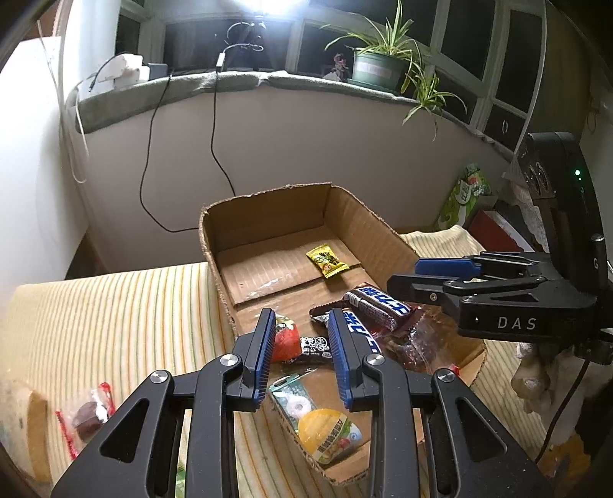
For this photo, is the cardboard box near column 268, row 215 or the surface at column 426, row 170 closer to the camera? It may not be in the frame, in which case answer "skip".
cardboard box near column 268, row 215

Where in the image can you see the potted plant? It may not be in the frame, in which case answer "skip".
column 379, row 65

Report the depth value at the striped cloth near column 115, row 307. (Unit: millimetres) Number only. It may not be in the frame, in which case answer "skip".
183

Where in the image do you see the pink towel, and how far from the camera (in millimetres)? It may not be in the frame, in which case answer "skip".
skip

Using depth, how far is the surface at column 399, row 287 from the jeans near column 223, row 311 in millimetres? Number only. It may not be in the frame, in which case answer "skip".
skip

